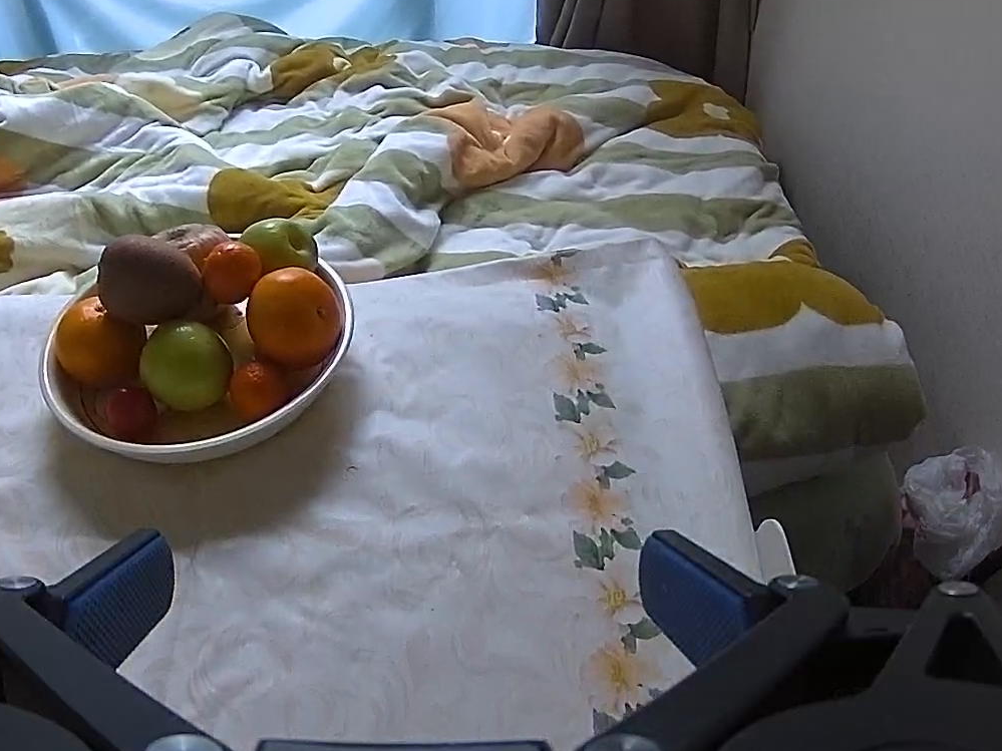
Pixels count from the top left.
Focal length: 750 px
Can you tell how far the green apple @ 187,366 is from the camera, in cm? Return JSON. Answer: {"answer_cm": 40.2}
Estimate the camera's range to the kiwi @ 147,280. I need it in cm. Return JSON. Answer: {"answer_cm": 40.5}
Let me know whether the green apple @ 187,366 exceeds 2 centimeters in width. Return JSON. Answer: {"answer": true}
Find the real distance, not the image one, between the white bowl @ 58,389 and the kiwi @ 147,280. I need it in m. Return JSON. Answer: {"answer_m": 0.088}
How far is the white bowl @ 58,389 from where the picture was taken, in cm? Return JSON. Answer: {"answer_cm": 41.5}
